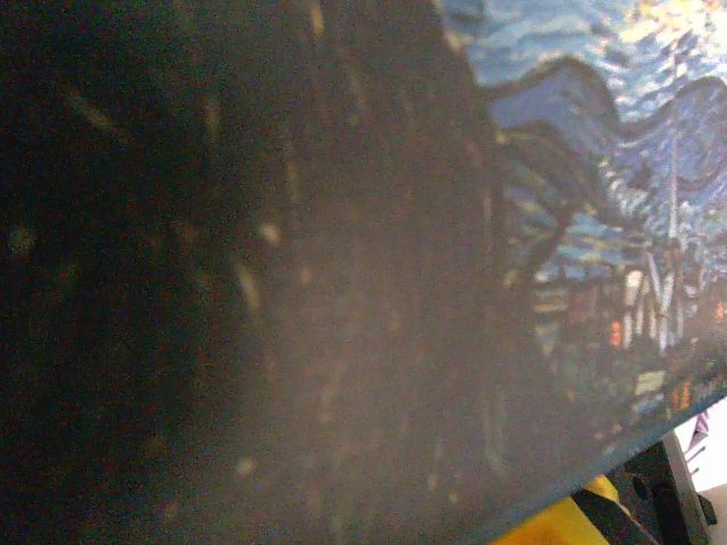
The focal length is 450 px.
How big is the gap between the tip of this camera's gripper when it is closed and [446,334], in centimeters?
4.1

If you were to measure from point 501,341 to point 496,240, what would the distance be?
0.051 ft

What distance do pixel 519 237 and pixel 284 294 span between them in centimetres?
3.8

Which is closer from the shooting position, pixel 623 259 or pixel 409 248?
pixel 409 248

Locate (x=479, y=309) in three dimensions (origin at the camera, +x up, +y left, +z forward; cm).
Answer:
(-0.5, -1.8, 6.7)

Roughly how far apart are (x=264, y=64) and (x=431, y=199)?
0.089ft

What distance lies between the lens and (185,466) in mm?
50

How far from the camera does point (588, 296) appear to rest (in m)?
0.077

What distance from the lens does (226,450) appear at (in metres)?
0.052

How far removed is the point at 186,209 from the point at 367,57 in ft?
0.094

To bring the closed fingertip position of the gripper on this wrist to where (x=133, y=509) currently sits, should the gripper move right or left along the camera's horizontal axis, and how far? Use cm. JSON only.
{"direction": "left", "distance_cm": 2.5}

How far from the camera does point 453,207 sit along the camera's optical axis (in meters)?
0.063

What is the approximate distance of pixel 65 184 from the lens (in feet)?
0.141

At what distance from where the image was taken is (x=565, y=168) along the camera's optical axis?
7.2 centimetres

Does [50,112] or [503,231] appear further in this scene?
[503,231]

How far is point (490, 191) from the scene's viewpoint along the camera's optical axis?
65 millimetres

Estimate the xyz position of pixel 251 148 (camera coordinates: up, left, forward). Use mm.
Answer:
(14, 12, 50)

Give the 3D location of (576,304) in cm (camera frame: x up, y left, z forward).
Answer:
(-0.5, -3.8, 7.6)

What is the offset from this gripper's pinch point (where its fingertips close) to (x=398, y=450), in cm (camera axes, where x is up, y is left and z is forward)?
(1.1, -0.5, -3.1)

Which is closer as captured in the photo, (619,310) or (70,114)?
(70,114)

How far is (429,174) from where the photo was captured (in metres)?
0.061

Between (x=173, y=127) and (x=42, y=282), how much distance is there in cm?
2.0

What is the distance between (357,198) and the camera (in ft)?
0.185
